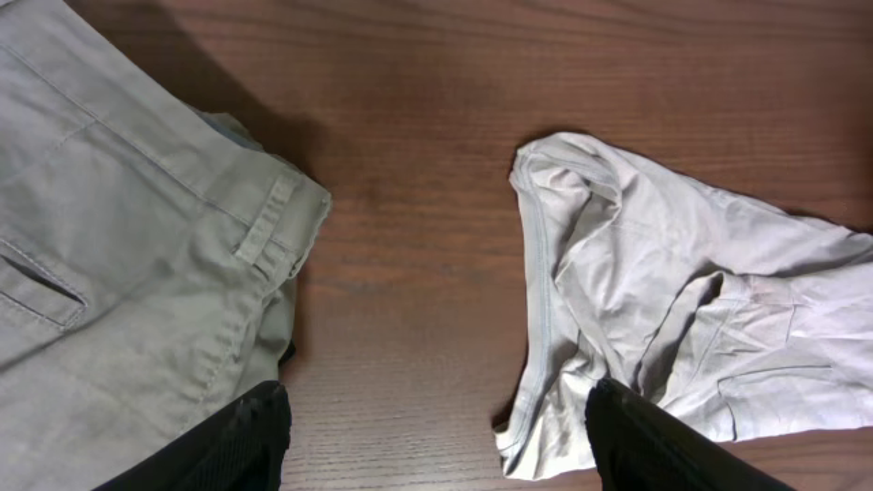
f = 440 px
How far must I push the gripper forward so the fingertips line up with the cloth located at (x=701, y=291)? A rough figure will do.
Something like 9 inches.
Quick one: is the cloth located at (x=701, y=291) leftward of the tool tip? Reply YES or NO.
NO
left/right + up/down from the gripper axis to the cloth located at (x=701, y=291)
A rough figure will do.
It's 8 inches to the right and 5 inches down in the gripper's frame.
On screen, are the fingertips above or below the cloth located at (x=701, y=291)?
In the photo, the fingertips are below the cloth located at (x=701, y=291).
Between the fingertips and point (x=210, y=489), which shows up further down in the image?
In the image, point (x=210, y=489) appears further down.
